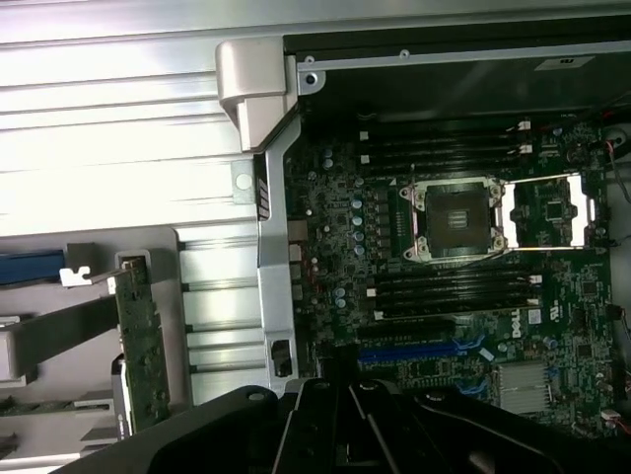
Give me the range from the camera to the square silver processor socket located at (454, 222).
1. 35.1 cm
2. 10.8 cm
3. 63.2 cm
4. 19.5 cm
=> 1.
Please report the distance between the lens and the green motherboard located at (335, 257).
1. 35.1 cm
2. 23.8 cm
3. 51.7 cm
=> 1.
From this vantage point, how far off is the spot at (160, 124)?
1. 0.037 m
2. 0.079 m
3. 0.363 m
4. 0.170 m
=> 3.
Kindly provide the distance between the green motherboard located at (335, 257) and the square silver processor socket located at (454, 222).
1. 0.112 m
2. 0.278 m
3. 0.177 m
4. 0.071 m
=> 1.
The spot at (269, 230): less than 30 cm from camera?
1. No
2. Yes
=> 2.
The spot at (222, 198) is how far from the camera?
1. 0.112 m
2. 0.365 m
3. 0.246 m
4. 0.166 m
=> 2.
